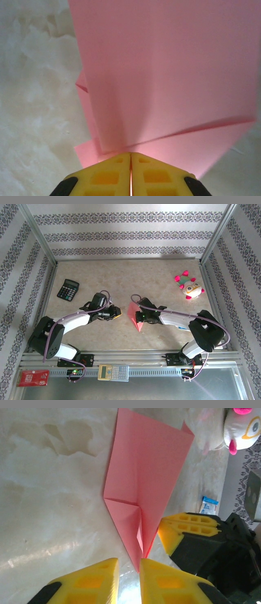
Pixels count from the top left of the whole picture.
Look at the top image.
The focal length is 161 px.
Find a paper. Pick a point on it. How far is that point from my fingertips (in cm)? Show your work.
Where the fingertips would meet: pixel (131, 160), depth ≈ 9.3 cm
Paper: pixel (163, 73), depth ≈ 11.6 cm
Ahead = object depth - fingertip depth = 11.6 - 9.3 = 2.3 cm
Right of the fingertips ≈ 2.3 cm
Down from the fingertips ≈ -5.4 cm
Straight-line distance = sqrt(ahead^2 + right^2 + down^2) = sqrt(2.3^2 + 2.3^2 + (-5.4)^2) = 6.3 cm
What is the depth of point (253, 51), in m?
0.098
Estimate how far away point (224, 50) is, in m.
0.103
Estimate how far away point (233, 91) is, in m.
0.102
